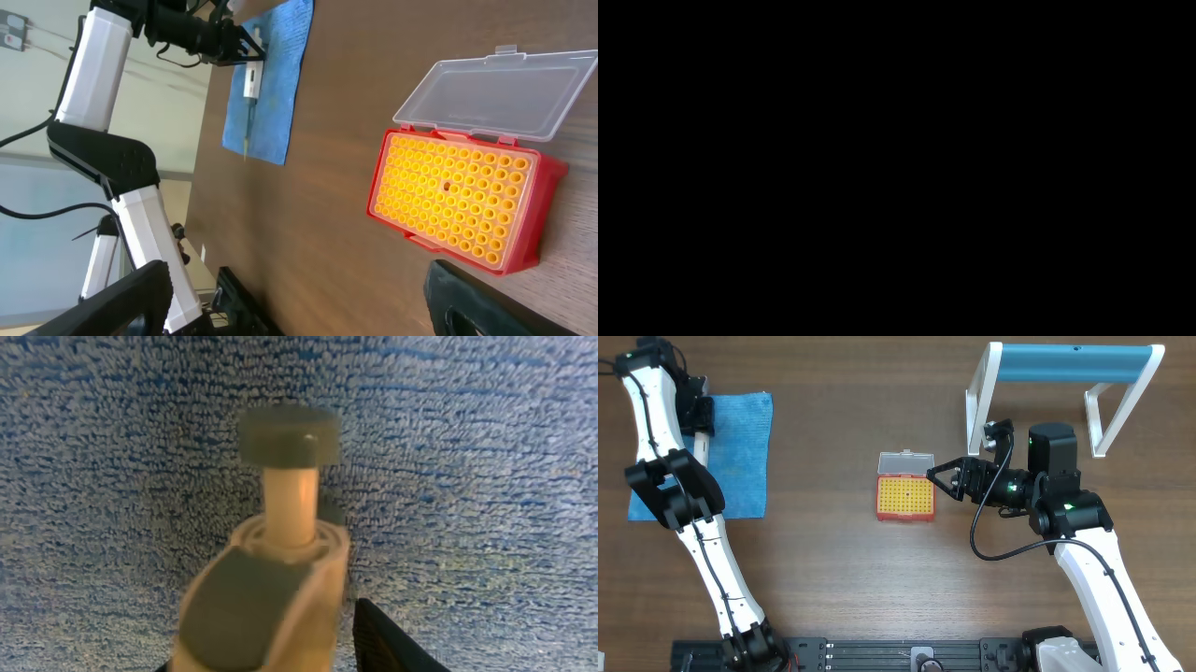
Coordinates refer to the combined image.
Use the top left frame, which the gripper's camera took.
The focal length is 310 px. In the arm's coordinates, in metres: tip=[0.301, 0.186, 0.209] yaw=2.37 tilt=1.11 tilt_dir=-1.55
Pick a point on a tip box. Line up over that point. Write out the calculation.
Tip box: at (457, 201)
Going straight down, the gripper lands at: (512, 252)
Gap right in the picture ≈ -0.033 m
Gap up in the picture ≈ 0.034 m
Picture right, in the arm's axes = (cos(yaw), sin(yaw)) = (cos(2.37), sin(2.37)) = (-0.717, 0.697)
Picture up, in the arm's axes = (-sin(yaw), cos(yaw)) = (-0.697, -0.717)
Move = gap right * picture right + gap up * picture up = -0.033 * (-0.717, 0.697) + 0.034 * (-0.697, -0.717) = (0.000, -0.047) m
Goal = tip + move = (0.301, 0.186) + (0.000, -0.047) = (0.301, 0.139) m
Distance to move = sqrt(0.000^2 + (-0.047)^2) = 0.047 m
Lined up already (within 0.02 m)? 0.047 >= 0.02, so no
